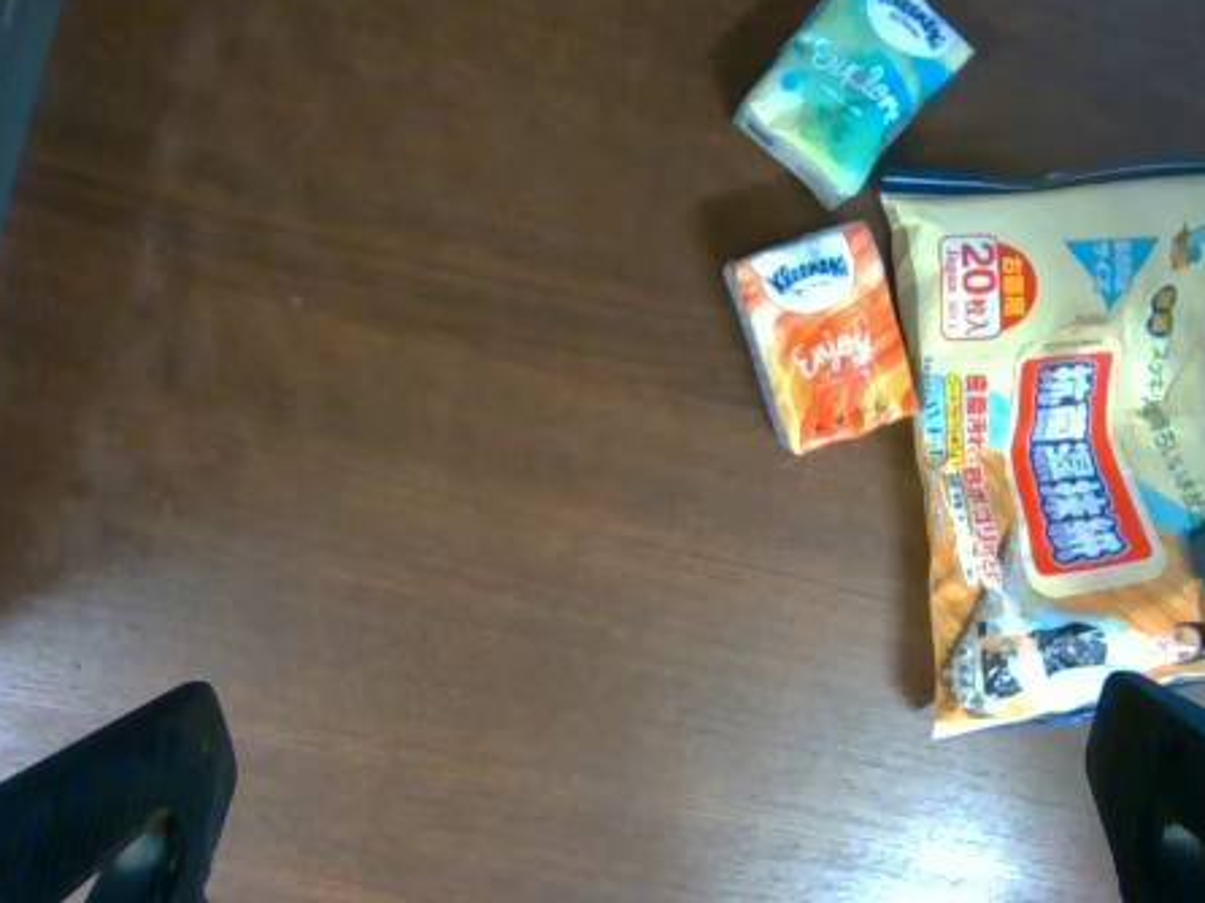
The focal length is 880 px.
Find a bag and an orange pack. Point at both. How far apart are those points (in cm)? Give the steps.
Bag: at (1063, 271), depth ≈ 31.9 cm
Orange pack: at (811, 296), depth ≈ 31.1 cm
Gap across the image ≈ 9.4 cm
Depth gap = 31.9 - 31.1 = 0.8 cm
Distance = sqrt(gap across the image^2 + depth gap^2) = sqrt(9.4^2 + 0.8^2) = 9.4 cm
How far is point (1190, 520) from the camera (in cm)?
33.2
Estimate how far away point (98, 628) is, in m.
0.323
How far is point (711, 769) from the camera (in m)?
0.355
